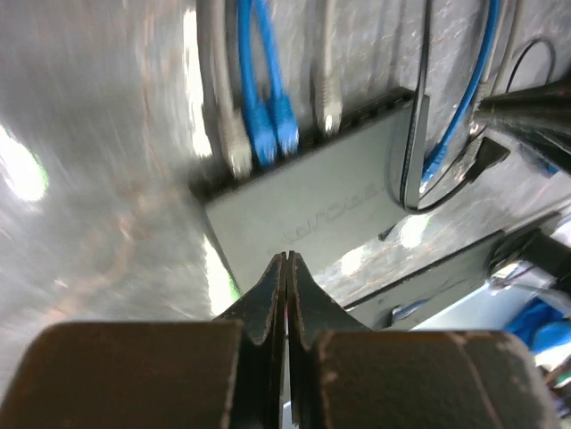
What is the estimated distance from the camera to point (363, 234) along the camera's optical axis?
268mm

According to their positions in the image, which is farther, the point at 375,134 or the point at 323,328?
the point at 375,134

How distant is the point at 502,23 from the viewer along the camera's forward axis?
26.4 cm

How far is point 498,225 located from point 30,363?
564 mm

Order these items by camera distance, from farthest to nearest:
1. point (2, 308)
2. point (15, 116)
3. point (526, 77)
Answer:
point (526, 77), point (2, 308), point (15, 116)

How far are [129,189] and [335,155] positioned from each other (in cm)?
11.3

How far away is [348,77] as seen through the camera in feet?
0.692

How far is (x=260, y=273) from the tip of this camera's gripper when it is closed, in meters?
0.081

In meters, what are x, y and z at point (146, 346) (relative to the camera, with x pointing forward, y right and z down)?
(0.032, -0.013, 0.012)

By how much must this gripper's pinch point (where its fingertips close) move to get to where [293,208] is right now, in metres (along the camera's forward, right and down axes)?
(0.062, 0.004, -0.023)

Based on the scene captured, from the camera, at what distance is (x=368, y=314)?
0.403 meters

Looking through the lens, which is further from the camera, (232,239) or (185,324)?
(232,239)

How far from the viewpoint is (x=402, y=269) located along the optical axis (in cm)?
39.7

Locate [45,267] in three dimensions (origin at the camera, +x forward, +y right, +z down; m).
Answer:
(0.172, -0.121, 0.026)

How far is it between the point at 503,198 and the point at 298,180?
37.2cm

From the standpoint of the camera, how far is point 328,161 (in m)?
0.204

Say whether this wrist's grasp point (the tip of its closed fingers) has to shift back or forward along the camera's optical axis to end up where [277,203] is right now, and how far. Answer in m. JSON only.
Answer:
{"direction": "forward", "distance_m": 0.052}

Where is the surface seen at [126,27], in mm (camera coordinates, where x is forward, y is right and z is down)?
(138, -66, -75)

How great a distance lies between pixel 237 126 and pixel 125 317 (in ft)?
0.450

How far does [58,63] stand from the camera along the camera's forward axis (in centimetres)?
13.2

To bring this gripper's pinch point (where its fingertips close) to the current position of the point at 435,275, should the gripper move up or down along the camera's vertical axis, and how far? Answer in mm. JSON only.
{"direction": "down", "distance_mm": 59}

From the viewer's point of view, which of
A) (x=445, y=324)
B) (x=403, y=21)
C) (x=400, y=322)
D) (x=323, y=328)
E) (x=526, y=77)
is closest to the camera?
(x=323, y=328)

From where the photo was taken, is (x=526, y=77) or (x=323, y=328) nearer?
(x=323, y=328)

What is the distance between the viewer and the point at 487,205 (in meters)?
0.433

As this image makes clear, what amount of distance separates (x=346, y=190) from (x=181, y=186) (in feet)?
0.339

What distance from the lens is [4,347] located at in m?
0.181
